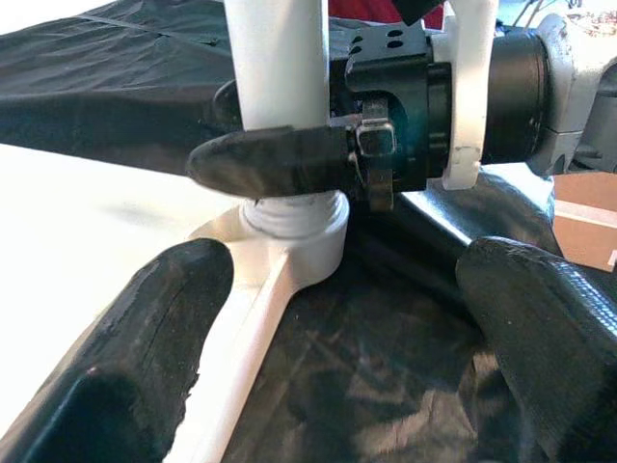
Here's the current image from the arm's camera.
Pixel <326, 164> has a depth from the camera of 5.1 in.
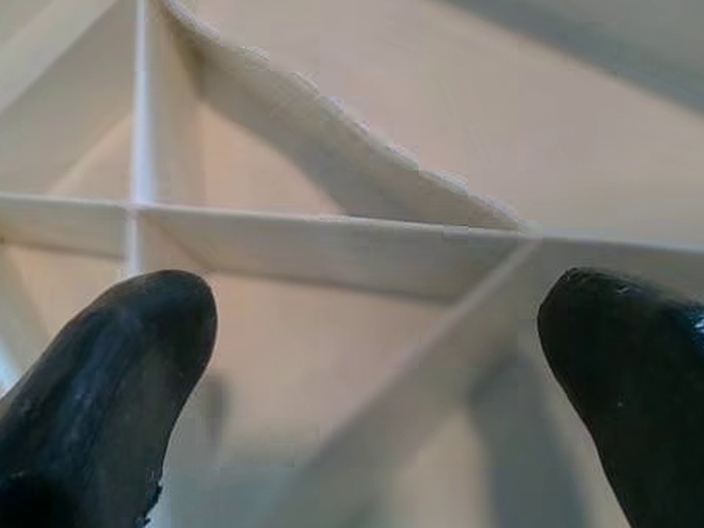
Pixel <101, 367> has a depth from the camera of 2.6 in.
